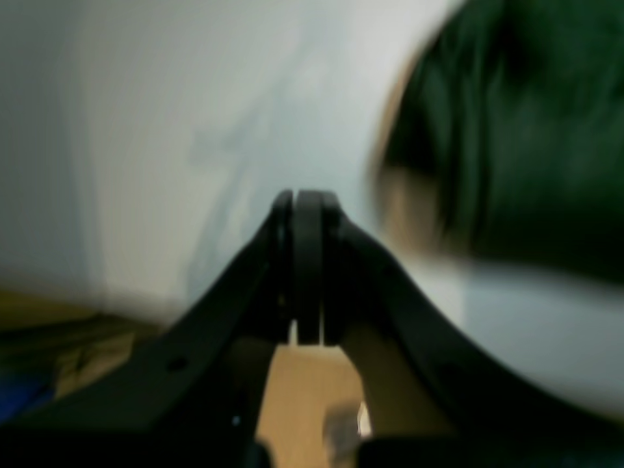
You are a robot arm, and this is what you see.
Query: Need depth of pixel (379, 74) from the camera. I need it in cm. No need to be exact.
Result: 25 cm from the camera.
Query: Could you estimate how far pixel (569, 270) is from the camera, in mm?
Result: The camera is 237 mm from pixel (569, 270).
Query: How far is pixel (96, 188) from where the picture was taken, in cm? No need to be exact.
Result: Maybe 24 cm.
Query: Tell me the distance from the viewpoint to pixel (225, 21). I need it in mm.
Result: 262 mm from the camera.
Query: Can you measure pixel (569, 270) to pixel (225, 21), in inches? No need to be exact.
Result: About 12 in, straight-line.
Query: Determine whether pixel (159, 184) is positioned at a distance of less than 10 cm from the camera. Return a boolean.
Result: False
